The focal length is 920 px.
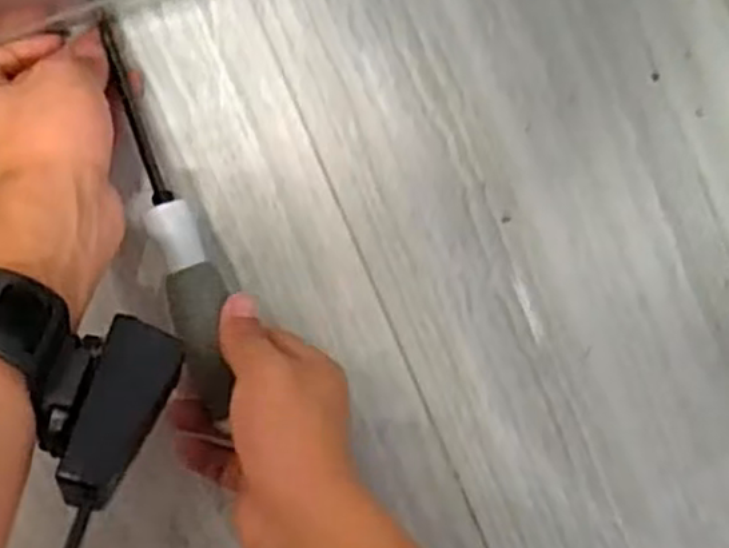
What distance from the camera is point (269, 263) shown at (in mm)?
480

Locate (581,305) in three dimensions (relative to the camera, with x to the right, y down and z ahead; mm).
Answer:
(119, 17, 505)

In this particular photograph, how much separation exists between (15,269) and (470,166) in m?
0.248

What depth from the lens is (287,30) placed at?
47.4cm

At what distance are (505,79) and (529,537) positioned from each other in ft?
0.822

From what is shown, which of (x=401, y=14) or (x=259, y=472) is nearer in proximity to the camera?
(x=259, y=472)

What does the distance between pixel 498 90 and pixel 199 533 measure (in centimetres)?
28.3

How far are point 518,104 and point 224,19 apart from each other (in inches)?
6.36

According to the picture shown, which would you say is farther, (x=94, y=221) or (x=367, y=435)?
(x=367, y=435)

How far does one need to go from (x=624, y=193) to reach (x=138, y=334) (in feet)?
0.930

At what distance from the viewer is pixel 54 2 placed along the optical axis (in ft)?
1.430

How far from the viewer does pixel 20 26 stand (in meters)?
0.433

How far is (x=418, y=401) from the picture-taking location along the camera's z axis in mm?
498

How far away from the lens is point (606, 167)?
504mm

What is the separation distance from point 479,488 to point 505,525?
26mm

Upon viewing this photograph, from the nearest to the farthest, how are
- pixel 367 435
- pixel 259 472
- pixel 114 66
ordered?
pixel 259 472
pixel 114 66
pixel 367 435

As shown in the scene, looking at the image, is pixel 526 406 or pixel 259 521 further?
pixel 526 406

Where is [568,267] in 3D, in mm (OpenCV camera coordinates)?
(112, -3, 504)

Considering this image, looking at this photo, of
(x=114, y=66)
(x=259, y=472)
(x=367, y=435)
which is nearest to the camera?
(x=259, y=472)

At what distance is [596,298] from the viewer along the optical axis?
506 mm

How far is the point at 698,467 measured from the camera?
1.704ft

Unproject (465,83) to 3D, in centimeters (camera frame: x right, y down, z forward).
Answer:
(5.4, -10.1, 48.8)

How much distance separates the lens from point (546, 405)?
50.8 cm
